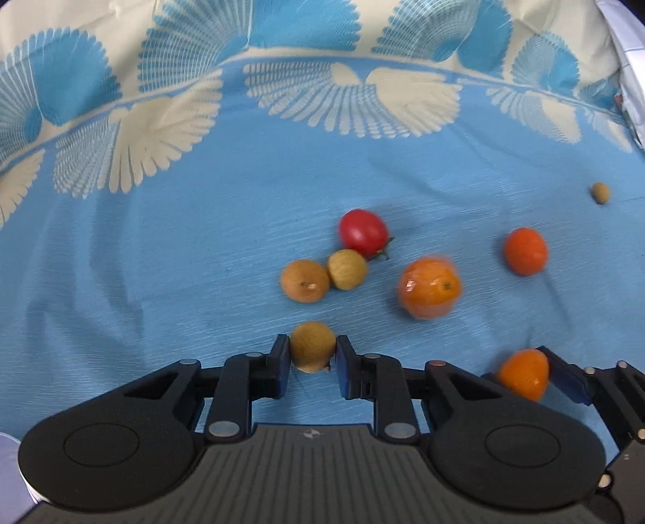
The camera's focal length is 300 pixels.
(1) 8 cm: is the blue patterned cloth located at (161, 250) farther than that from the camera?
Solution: Yep.
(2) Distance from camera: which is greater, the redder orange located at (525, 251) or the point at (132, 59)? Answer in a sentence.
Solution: The point at (132, 59) is further.
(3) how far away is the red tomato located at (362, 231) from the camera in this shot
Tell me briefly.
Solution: 17.8 cm, roughly.
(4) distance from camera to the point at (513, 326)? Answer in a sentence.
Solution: Its depth is about 16.9 cm.
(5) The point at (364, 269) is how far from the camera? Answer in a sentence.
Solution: The camera is 17.5 cm from the point at (364, 269).
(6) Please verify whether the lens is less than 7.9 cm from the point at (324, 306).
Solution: Nope.
